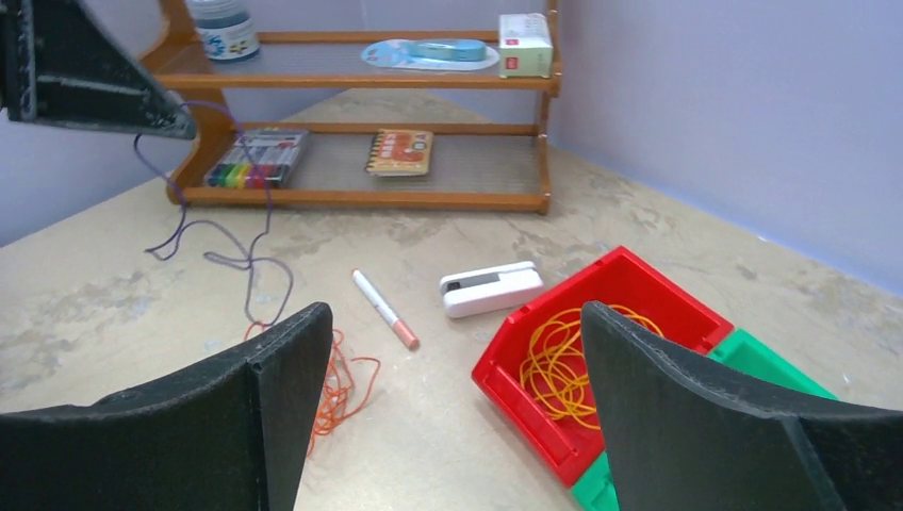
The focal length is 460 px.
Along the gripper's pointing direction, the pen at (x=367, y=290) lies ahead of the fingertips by twenty-one centimetres.
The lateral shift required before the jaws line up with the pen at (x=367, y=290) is ten centimetres left.
